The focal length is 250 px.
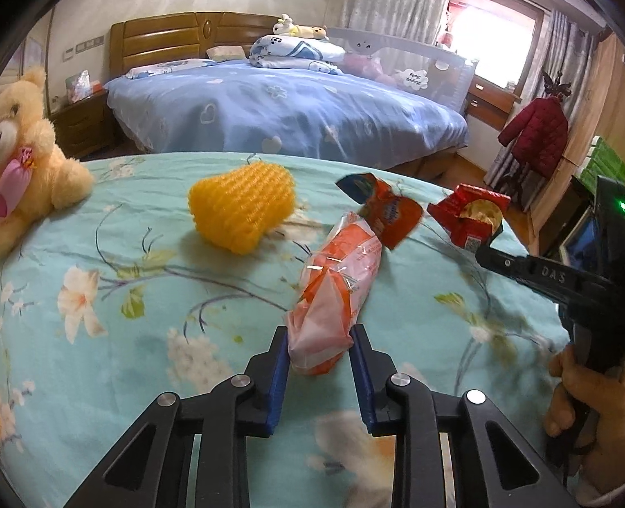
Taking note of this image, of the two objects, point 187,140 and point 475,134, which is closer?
point 187,140

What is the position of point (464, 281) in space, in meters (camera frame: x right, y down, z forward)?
(0.147, 0.025, 0.220)

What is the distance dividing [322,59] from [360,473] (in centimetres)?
192.8

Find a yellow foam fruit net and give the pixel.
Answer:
(243, 205)

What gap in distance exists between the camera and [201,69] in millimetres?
1136

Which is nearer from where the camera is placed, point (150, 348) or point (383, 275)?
point (150, 348)

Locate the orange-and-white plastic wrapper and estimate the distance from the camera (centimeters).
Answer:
(337,291), 11.0 centimeters

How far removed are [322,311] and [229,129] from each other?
14.57 inches

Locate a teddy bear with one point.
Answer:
(18, 165)

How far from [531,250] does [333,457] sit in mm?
1808

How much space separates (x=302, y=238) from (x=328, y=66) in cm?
174.6

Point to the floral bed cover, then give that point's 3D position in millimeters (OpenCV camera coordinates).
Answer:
(112, 242), at (-192, -14, 194)

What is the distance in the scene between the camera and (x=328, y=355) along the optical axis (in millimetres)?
103

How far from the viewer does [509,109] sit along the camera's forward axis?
5.073 ft

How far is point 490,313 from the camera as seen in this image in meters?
0.195

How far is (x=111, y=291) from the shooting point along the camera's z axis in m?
0.158

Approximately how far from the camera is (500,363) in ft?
0.530

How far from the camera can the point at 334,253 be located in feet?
0.429

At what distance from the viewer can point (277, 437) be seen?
11.5 cm

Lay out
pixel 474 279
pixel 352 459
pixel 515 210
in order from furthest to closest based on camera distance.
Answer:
pixel 515 210, pixel 474 279, pixel 352 459

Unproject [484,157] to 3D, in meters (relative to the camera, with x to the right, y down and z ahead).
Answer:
(1.674, -0.979, 2.006)

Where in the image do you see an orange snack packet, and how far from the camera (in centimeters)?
(392, 218), 19.6 centimeters
